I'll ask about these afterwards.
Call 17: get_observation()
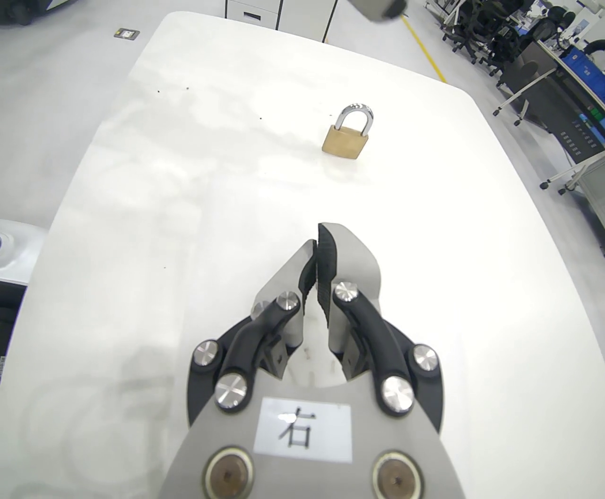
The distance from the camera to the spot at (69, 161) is 0.833m.
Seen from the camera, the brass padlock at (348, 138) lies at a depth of 0.249m.
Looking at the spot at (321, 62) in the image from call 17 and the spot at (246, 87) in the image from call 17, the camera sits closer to the spot at (246, 87) in the image from call 17.
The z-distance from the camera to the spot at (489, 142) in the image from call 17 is 0.381m.
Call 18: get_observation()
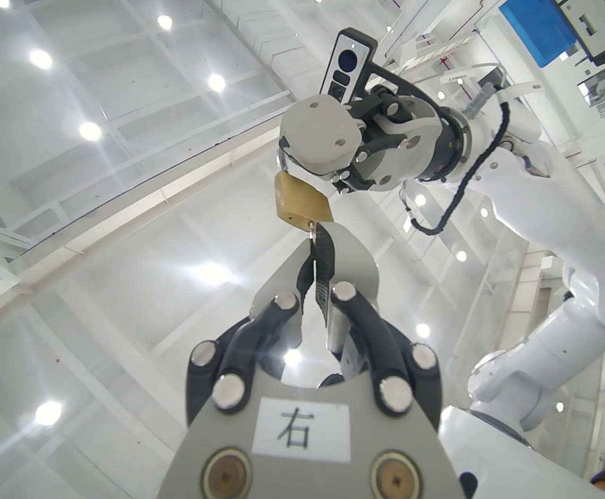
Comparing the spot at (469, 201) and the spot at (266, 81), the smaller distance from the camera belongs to the spot at (266, 81).
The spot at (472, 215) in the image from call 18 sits 5.119m from the camera.
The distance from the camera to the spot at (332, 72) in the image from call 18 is 0.225m.
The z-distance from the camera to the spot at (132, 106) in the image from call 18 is 3.260m.
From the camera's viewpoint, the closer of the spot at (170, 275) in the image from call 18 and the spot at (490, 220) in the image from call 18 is the spot at (170, 275) in the image from call 18.
